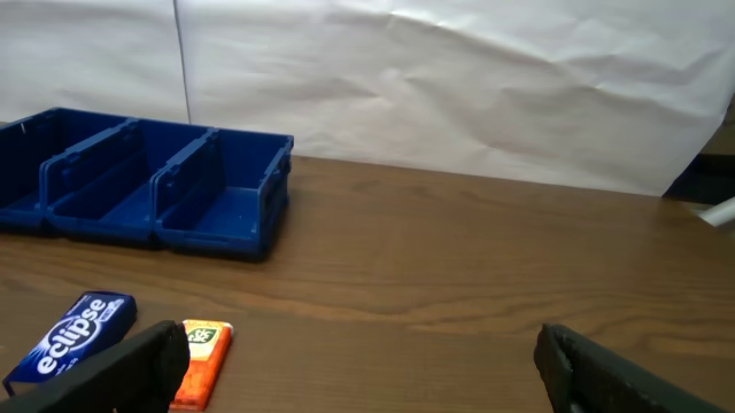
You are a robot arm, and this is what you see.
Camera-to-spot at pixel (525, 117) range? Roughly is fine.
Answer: around 568 mm
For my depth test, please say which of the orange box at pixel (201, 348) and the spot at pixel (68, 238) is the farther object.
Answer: the spot at pixel (68, 238)
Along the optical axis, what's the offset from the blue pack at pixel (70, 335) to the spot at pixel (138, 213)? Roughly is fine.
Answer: around 168 mm
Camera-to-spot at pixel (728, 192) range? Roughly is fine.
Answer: around 639 mm
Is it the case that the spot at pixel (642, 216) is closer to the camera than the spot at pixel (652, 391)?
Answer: no
